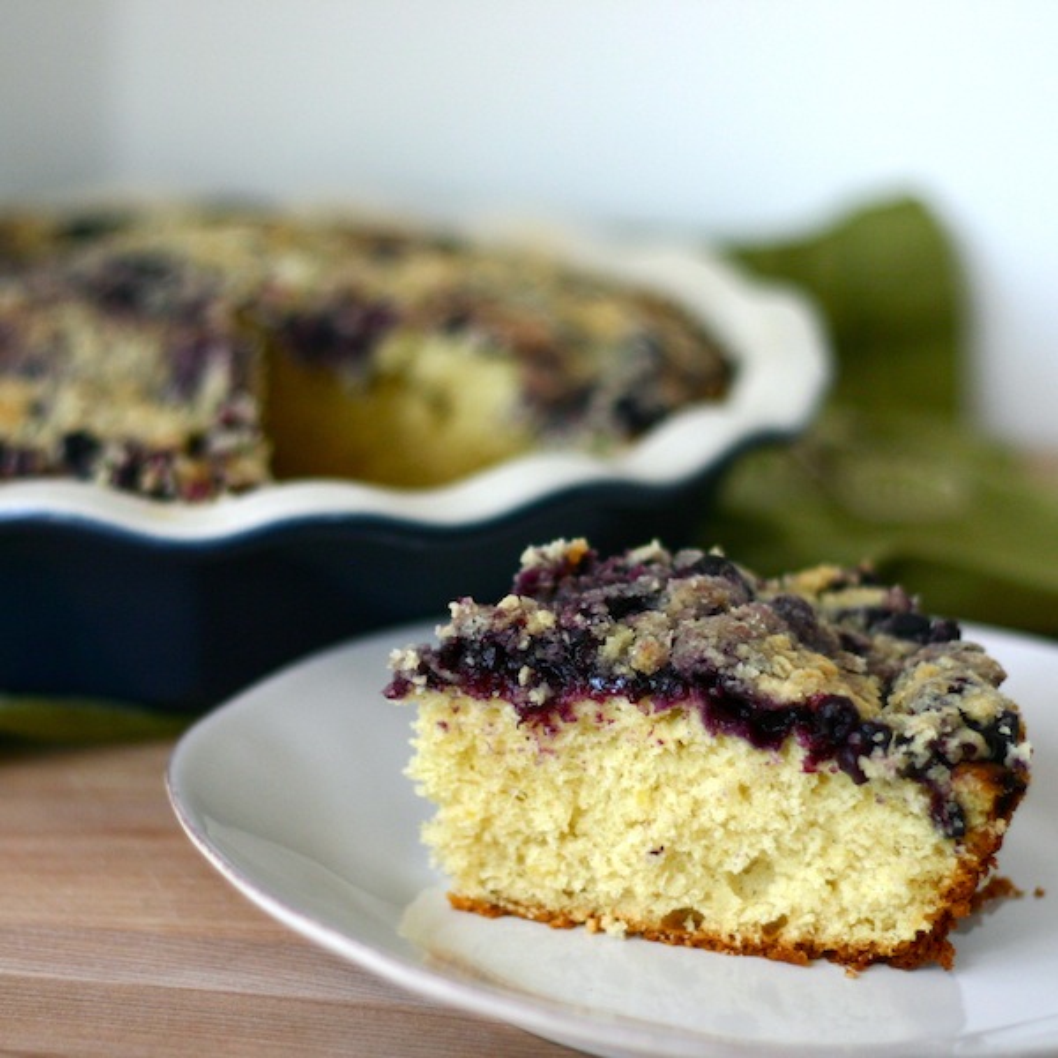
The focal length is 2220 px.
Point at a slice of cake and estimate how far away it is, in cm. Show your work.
Pixel: (715, 757)
Endpoints: (387, 693), (1016, 799)
Span in pixels = sqrt((1016 - 387)^2 + (799 - 693)^2) = 638 px
True span: about 9.8 cm
Depth = focal length * true span / span in pixels = 2220 * 9.8 / 638 = 34.1 cm
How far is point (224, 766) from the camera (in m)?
0.36
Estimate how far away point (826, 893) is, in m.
0.34
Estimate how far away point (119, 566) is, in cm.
39.5
